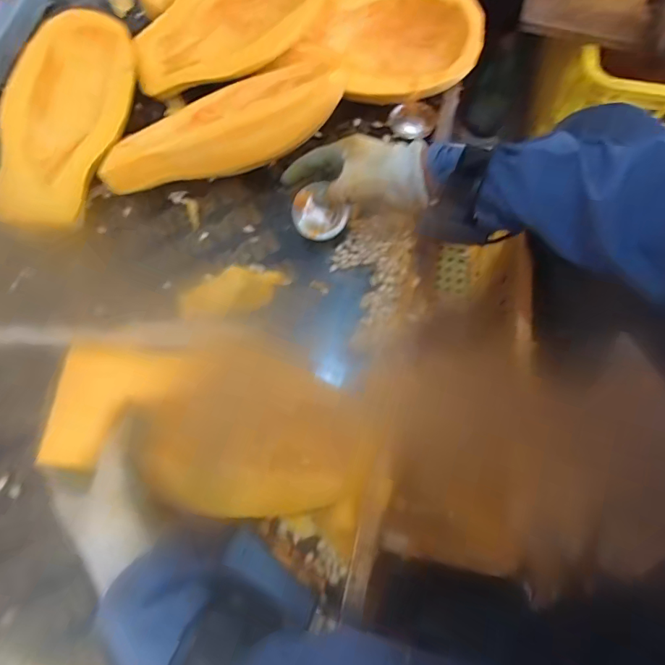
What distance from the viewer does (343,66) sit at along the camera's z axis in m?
0.570

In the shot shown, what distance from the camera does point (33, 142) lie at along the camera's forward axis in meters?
0.531

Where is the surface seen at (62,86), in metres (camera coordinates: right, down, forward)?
(-0.369, -0.339, 0.544)

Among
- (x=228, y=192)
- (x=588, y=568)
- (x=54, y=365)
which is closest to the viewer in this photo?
(x=54, y=365)

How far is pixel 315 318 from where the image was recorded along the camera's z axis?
501 mm

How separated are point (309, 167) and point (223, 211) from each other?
132 millimetres

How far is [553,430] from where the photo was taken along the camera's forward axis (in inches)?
30.27

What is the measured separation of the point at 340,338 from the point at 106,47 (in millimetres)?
525

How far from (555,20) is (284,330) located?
60.8 centimetres

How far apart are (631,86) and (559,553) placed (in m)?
0.689

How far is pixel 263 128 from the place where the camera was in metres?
0.482

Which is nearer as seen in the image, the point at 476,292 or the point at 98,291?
the point at 98,291

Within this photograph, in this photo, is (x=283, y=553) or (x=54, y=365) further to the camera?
(x=54, y=365)

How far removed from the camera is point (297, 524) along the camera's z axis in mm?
432

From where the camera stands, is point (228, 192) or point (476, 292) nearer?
point (228, 192)

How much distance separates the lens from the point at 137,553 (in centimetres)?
29.2

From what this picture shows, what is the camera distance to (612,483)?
73.1 cm

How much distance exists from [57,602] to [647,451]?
83.9 centimetres

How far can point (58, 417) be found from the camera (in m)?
0.301

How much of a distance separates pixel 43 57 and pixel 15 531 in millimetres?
572

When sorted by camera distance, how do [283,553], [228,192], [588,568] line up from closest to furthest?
1. [283,553]
2. [228,192]
3. [588,568]

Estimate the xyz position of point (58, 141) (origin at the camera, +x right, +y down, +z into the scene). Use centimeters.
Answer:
(-36.8, -26.0, 54.6)

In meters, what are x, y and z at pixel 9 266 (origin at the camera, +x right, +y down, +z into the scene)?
(-0.402, -0.086, 0.526)
